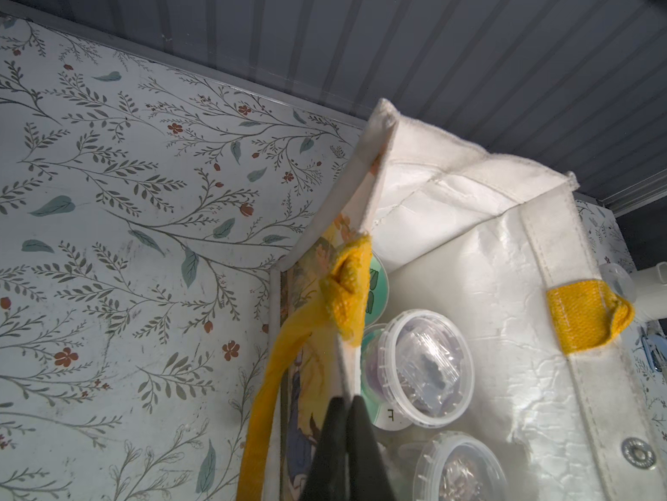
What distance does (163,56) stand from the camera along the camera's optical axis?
39.2cm

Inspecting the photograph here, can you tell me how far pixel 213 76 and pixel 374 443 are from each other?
0.468 m

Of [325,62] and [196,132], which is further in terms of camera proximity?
[325,62]

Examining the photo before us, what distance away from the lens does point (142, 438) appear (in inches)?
9.77

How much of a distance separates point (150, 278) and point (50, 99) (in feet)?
0.719

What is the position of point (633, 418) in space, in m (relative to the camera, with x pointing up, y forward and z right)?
(-0.090, 0.158, 0.172)

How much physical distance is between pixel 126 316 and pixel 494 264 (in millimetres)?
324

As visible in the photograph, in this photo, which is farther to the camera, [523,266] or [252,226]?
[252,226]

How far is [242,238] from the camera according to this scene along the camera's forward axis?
33.9cm

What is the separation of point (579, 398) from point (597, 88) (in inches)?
19.91

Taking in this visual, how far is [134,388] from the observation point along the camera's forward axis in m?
0.258

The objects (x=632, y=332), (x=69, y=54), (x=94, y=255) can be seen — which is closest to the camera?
(x=94, y=255)

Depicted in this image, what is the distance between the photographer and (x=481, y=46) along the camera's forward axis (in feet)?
1.306

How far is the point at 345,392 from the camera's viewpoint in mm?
91

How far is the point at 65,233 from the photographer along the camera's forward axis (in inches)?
11.09

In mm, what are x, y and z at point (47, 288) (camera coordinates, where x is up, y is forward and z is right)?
(-31, 263, -251)

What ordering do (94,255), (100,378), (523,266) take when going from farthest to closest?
(94,255) > (100,378) > (523,266)

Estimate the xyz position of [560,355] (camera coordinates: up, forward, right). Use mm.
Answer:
(-67, 191, 156)

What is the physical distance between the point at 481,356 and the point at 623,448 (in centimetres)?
8.4

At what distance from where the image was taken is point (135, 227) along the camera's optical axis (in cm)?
30.4

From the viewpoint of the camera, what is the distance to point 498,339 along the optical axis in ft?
0.702

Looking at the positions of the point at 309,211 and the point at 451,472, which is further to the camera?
the point at 309,211

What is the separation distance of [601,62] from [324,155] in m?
0.433
